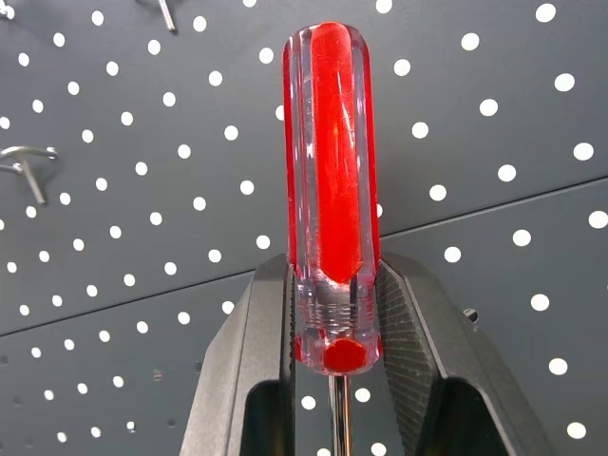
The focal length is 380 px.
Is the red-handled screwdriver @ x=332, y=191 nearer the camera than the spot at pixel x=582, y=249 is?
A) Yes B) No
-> A
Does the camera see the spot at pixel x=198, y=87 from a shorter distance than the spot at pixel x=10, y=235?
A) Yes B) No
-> A
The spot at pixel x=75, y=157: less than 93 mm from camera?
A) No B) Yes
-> A
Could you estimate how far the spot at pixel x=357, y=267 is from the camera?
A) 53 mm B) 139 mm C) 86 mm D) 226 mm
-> C
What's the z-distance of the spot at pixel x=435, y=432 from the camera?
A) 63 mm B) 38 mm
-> A
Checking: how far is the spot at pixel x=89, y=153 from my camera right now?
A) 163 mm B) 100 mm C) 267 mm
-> A
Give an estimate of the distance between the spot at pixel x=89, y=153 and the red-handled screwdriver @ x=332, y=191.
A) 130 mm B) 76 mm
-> A
